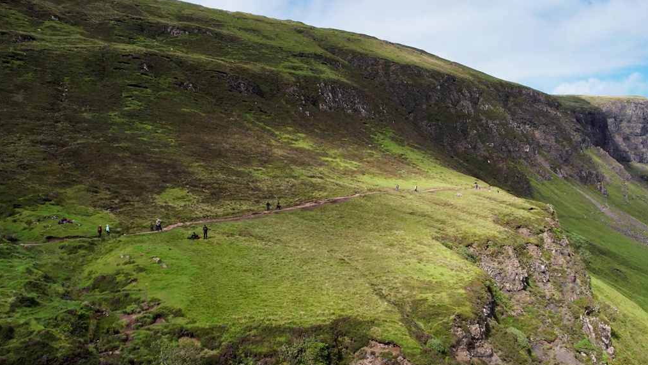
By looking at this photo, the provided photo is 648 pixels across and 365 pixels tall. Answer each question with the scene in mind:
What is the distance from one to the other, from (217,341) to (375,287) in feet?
60.0

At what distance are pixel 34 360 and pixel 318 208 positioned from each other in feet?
154

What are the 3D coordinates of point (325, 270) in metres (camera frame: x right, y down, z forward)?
(0.36, 11.00, 42.48)

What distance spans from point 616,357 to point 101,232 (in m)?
74.2

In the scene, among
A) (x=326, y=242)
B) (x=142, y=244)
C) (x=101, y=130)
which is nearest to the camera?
(x=142, y=244)

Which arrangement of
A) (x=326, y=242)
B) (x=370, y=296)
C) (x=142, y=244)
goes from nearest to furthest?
(x=370, y=296) → (x=142, y=244) → (x=326, y=242)

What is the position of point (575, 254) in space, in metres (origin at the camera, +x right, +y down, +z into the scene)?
(53.97, 15.53, 68.38)

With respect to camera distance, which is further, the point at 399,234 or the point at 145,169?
the point at 145,169

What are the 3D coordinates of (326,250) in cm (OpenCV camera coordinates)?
(50, 983, 4863)

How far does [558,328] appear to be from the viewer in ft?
145

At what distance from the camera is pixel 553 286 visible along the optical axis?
53.2 metres

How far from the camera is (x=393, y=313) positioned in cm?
3447

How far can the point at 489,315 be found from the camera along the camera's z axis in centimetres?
4071

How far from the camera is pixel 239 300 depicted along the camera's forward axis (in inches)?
1349

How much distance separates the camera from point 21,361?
23271 millimetres

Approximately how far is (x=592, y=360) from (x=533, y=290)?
41.6ft

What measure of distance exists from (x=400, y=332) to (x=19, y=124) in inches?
3180

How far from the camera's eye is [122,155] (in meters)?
71.9

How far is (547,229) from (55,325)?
2968 inches

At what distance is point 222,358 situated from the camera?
27926 millimetres

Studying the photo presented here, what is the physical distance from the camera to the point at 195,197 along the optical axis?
6323 centimetres

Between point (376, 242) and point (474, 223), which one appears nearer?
point (376, 242)

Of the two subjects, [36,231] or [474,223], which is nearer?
[36,231]
